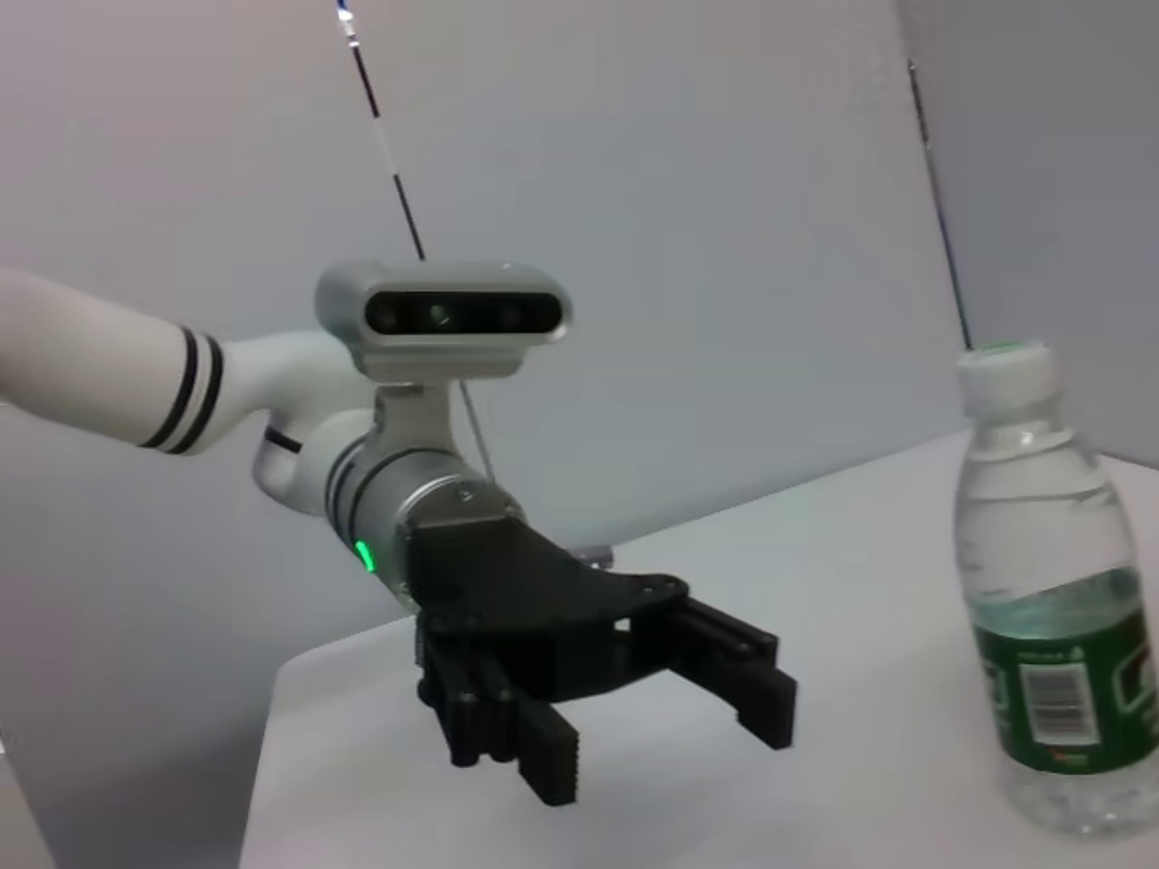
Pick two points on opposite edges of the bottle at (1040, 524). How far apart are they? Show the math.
True size ≈ 17.5 cm
Endpoints: (1011, 347), (1092, 833)
Size in pixels = √((1092 − 1011)² + (833 − 347)²) = 493 px
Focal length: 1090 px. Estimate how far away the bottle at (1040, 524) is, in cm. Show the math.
Distance = focal length × true size / size in pixels = 1090 × 17.5 / 493 = 38.7 cm
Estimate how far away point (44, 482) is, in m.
0.769
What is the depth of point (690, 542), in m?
0.825
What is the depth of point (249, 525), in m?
0.807
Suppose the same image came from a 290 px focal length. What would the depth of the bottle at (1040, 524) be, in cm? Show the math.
Distance = focal length × true size / size in pixels = 290 × 17.5 / 493 = 10.3 cm
